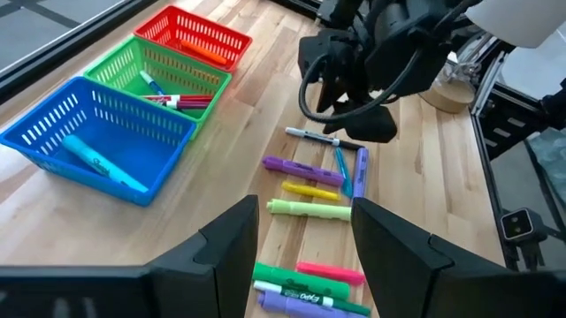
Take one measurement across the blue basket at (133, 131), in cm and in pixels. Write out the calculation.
Real size ≈ 15.4 cm
Edges: (32, 111), (174, 164)
Size in the image = √((174 − 32)² + (164 − 111)²) = 152 px
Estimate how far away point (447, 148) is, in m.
0.57
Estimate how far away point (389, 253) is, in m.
0.08
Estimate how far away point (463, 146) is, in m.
0.59
